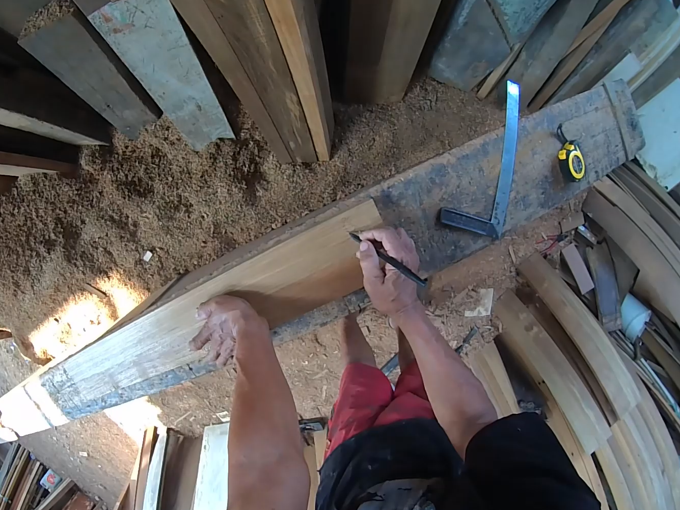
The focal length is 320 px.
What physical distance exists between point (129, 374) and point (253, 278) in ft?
1.208

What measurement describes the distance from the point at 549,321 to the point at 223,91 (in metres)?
1.464

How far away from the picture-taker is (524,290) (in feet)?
4.105

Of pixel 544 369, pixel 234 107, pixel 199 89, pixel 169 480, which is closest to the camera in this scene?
pixel 199 89

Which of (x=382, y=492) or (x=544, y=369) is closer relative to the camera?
(x=382, y=492)

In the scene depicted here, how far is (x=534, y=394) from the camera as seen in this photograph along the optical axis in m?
1.020

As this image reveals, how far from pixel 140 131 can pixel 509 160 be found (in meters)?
0.895

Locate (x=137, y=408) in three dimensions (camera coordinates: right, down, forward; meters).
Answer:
(-1.158, 0.908, 1.402)

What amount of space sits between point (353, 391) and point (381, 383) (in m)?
0.084

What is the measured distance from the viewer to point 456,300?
1.248 meters

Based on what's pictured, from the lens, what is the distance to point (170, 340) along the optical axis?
1.670 feet

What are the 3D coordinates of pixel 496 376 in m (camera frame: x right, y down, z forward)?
(0.724, 0.515, 1.201)

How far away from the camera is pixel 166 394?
54.35 inches

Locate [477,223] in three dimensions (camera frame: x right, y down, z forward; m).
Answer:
(0.246, -0.057, 0.521)

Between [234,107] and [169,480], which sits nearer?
[234,107]

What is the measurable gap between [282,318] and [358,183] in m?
0.549

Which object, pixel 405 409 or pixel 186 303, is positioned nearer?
pixel 186 303

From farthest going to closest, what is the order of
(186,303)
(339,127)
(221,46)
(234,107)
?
(339,127) > (234,107) > (186,303) > (221,46)

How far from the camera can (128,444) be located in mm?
1489

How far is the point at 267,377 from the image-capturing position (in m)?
0.362

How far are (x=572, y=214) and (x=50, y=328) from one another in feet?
7.520

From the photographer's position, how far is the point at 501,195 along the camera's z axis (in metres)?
0.514

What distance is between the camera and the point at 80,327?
880 mm
